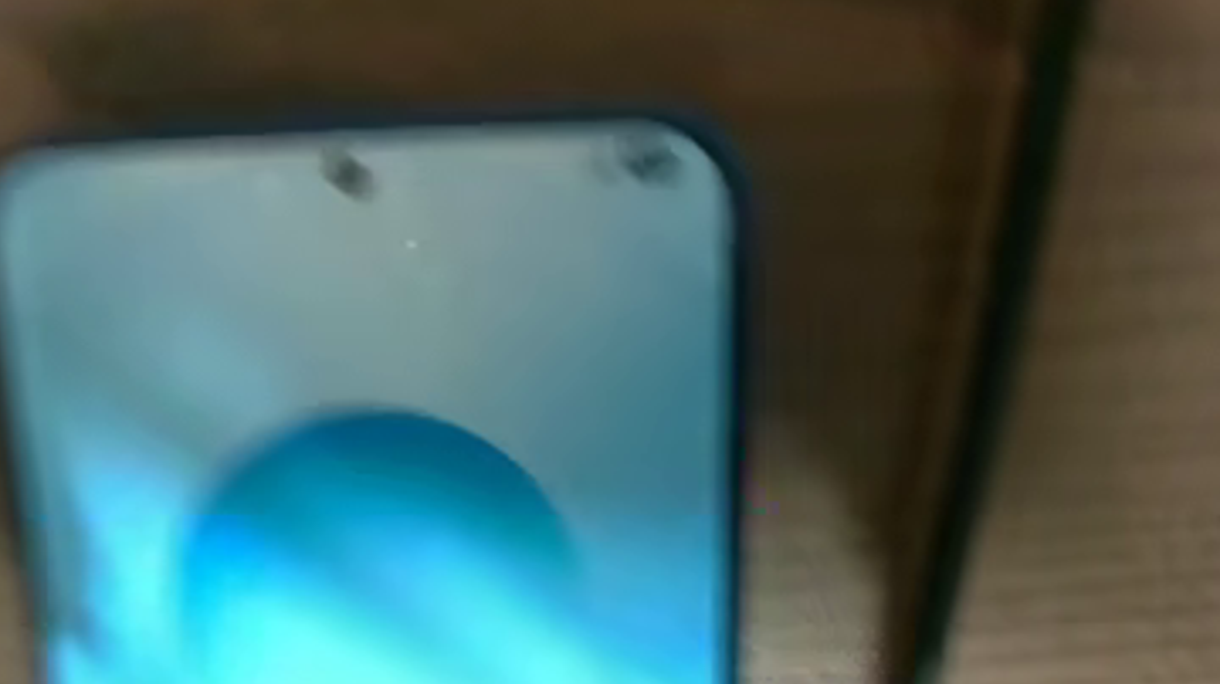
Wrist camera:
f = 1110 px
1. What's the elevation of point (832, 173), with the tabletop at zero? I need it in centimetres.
0.0cm
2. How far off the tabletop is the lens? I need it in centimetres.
11.5cm
